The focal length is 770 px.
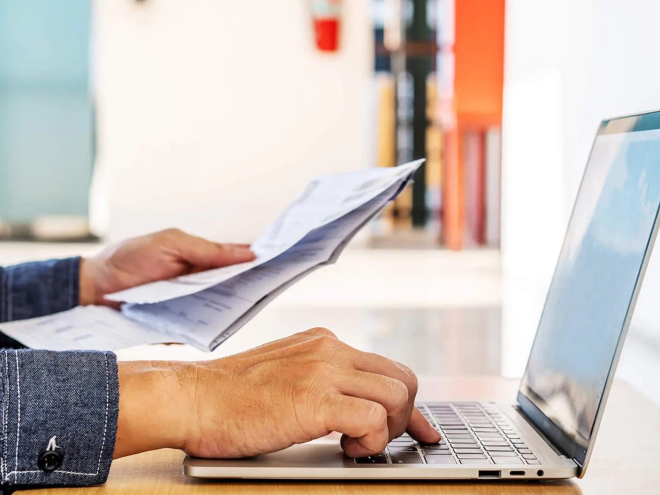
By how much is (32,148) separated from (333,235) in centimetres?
402

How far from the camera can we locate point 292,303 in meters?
2.26

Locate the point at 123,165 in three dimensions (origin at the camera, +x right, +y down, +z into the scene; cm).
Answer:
(-111, -44, 417)

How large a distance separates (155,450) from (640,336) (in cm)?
57

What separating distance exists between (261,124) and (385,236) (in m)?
1.29

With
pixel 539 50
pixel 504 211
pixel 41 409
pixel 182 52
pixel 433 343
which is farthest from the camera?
pixel 182 52

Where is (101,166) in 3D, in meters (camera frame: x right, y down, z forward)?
(-1.24, -0.44, 4.23)

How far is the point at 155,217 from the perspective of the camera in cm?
417

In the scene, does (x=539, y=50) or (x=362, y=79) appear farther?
(x=362, y=79)

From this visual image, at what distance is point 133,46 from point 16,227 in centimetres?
119

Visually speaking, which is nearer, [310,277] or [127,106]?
[310,277]

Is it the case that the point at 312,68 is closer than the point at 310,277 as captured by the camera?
No

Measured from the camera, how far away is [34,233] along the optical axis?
4303mm

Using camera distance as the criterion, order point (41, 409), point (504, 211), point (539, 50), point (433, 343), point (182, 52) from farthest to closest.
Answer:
point (182, 52)
point (504, 211)
point (539, 50)
point (433, 343)
point (41, 409)

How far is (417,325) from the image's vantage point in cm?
195

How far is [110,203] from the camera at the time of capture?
4.17m

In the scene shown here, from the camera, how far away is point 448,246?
4.23 meters

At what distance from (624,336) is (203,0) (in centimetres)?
401

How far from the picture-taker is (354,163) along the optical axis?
4.16 meters

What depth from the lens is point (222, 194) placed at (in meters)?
4.19

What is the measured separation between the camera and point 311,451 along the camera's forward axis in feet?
1.34

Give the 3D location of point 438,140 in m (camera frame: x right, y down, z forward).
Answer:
(0.80, -0.79, 5.72)

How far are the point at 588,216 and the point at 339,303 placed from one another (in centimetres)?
179
